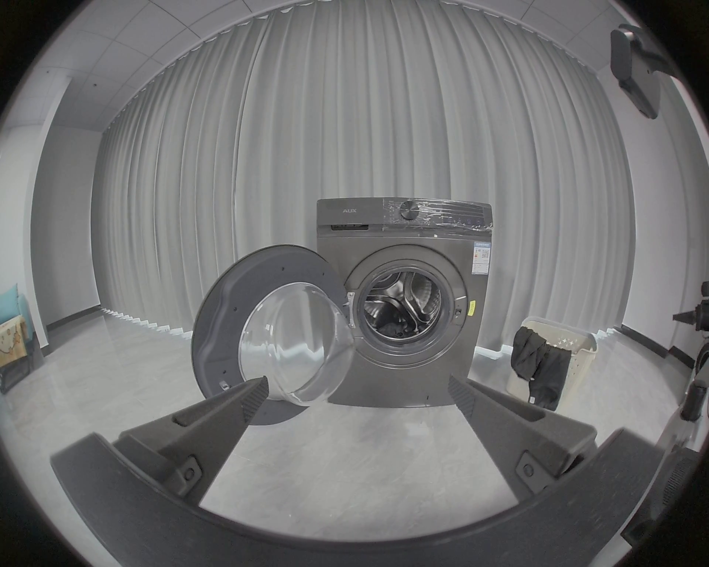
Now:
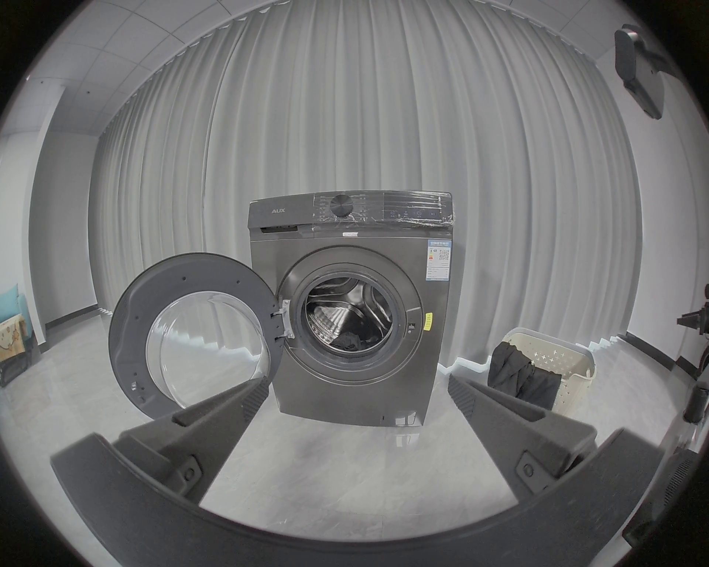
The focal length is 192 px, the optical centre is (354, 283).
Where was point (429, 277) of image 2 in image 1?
[474, 271]
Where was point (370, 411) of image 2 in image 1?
[417, 391]
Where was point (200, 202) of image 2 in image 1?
[230, 198]
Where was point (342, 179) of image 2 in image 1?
[379, 182]
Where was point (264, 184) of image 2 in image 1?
[303, 183]
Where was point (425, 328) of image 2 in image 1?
[469, 313]
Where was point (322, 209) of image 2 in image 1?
[392, 212]
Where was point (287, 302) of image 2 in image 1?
[351, 295]
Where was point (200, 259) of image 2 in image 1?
[295, 251]
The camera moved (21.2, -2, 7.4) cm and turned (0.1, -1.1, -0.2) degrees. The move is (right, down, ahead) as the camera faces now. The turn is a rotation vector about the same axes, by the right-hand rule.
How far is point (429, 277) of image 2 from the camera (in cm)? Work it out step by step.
In image 1: (474, 271)
Lens distortion: too large to triangulate
Depth by eye ≈ 50.1 cm
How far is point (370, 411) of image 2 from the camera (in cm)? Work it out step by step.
In image 1: (417, 391)
Lens distortion: too large to triangulate
Depth by eye ≈ 62.8 cm
